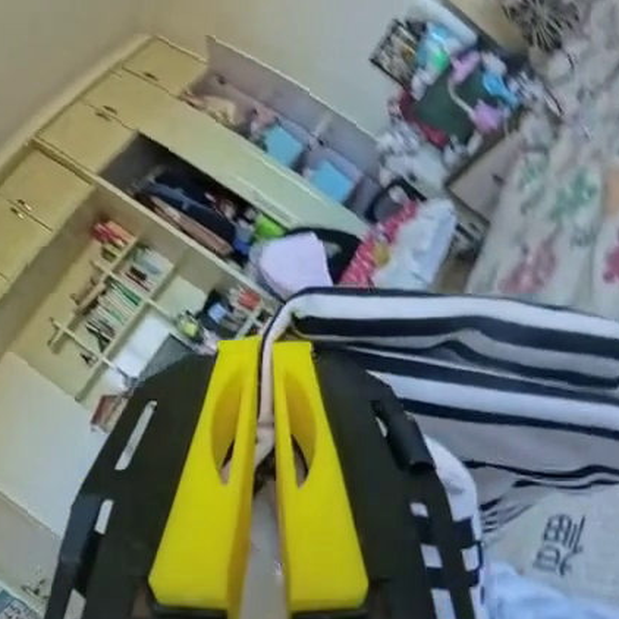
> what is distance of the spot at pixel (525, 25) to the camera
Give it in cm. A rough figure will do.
126
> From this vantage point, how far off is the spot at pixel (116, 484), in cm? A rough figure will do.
7
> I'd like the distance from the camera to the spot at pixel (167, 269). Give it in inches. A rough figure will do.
107
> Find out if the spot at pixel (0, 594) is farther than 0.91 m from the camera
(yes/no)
Yes
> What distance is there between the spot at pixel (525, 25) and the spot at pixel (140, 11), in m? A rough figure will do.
2.53
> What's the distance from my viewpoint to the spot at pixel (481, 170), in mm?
1704
